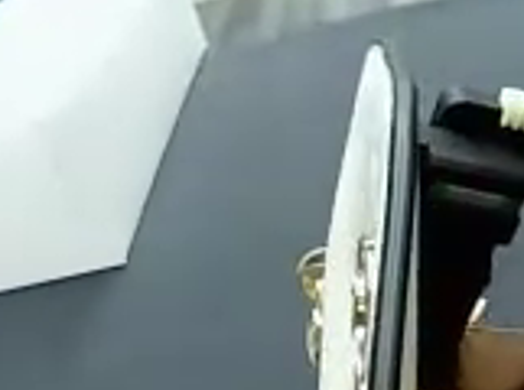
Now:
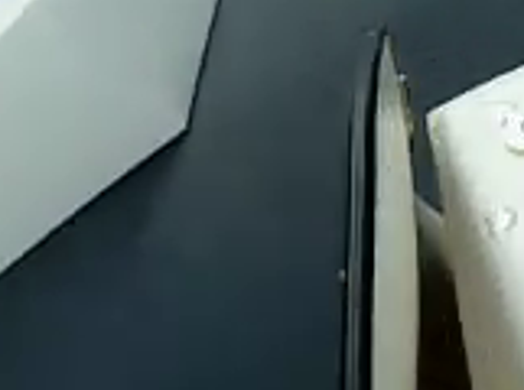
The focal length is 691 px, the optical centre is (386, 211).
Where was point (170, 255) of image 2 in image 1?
[96, 379]
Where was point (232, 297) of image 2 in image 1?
out of view
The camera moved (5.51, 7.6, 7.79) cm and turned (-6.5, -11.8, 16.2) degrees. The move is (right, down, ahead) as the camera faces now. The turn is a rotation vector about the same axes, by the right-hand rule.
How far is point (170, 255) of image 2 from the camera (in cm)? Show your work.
Same point in image 1: (96, 379)
Lens distortion: too large to triangulate
Depth by eye ≈ 39.7 cm
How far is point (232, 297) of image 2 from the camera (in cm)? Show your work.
Same point in image 1: out of view, so can't triangulate
Depth by eye ≈ 33.8 cm
